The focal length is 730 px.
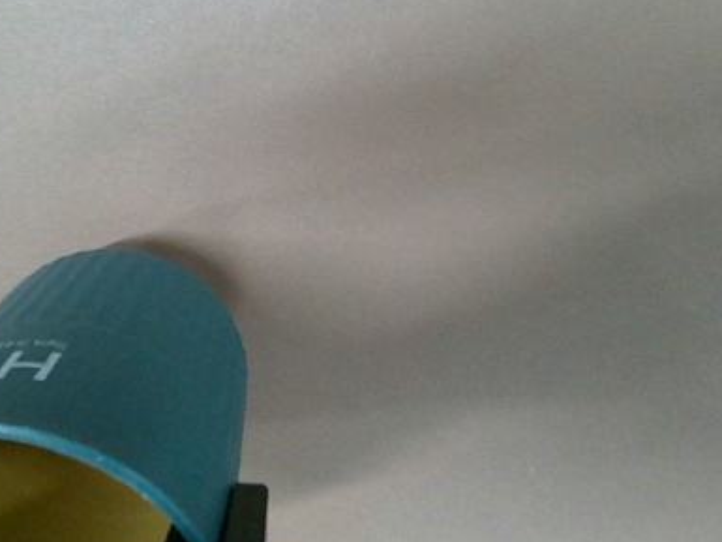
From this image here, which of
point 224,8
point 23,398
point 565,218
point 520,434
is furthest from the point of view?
point 520,434

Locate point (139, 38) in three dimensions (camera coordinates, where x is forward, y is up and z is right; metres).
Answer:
(0.196, 0.065, -0.062)

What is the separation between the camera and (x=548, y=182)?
210 millimetres

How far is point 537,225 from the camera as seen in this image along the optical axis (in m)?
0.214

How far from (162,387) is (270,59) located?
101mm

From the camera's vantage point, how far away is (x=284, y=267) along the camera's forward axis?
0.220m

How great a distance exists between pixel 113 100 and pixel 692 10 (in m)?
0.156

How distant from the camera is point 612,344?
0.228 meters

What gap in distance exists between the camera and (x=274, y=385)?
0.234 metres

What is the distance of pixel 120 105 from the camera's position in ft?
0.663

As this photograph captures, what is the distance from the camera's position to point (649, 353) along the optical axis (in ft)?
0.749

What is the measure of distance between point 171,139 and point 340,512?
0.138 m

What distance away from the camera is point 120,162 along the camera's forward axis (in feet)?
0.683

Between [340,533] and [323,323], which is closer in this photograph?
[323,323]

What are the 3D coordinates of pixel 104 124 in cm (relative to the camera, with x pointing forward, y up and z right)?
(20.4, 4.3, -7.5)

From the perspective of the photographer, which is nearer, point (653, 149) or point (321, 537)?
point (653, 149)

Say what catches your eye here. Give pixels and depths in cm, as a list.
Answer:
- cup (77, 376): 12.9 cm

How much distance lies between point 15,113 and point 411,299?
130mm
